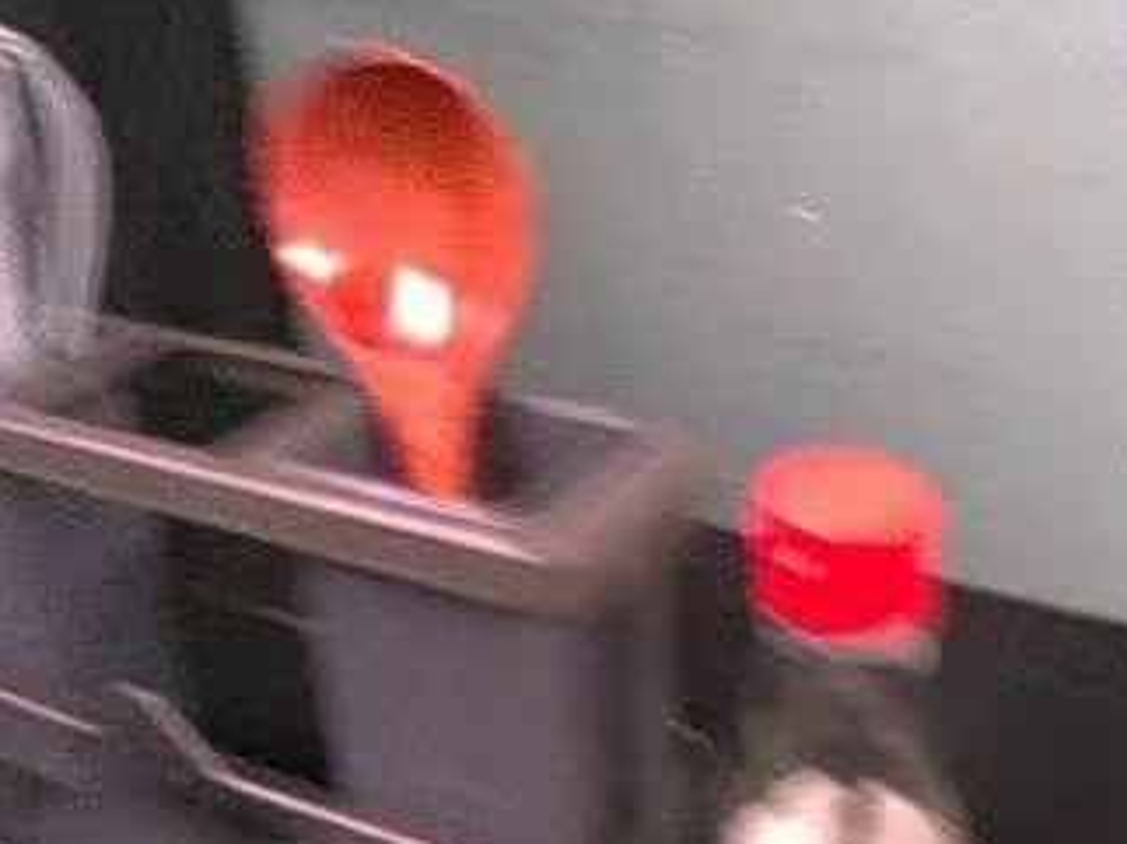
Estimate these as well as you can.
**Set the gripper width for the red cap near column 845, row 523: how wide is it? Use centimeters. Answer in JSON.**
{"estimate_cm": 3.3}

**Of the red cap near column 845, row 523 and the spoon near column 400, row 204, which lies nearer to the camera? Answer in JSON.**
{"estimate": "red cap"}

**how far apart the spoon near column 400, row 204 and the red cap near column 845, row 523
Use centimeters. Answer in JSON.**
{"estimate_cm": 12.0}

